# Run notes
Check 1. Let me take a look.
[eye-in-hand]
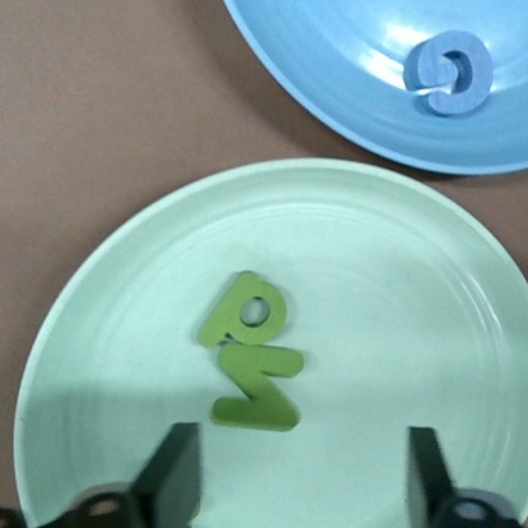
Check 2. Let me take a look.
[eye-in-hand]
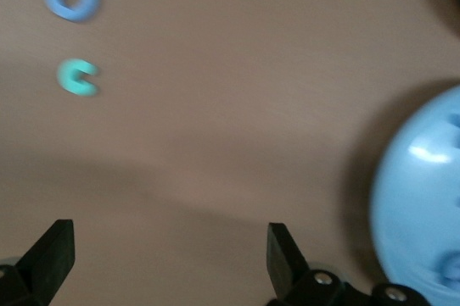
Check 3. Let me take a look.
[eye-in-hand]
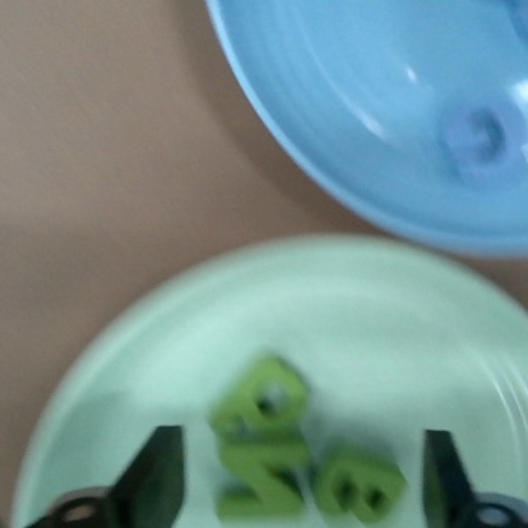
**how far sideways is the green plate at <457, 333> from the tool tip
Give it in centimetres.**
5 centimeters right

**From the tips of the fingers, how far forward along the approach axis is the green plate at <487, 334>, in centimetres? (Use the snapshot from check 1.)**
8 centimeters

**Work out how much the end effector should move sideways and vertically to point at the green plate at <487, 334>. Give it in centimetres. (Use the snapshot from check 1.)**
7 centimeters right and 2 centimeters up

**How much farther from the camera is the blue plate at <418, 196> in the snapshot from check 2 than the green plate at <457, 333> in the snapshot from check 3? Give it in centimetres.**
5 centimeters

